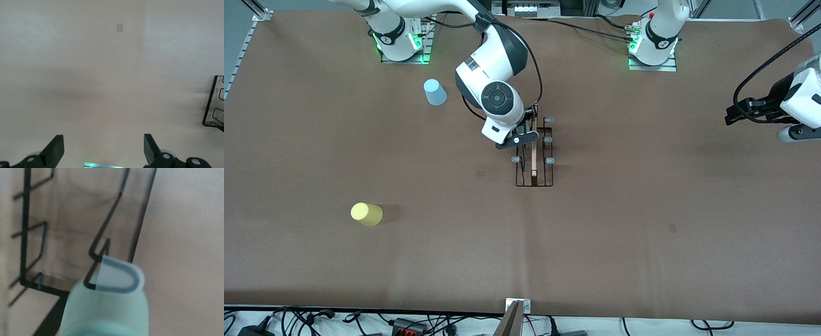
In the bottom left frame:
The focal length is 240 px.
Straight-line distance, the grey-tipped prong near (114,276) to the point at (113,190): 147 mm.
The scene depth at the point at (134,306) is 140 mm.
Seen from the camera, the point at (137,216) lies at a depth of 264 mm.
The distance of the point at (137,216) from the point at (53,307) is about 145 mm.
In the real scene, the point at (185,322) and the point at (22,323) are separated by 223 mm, point to point.
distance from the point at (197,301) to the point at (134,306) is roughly 172 mm
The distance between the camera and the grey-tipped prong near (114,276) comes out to 133 mm.
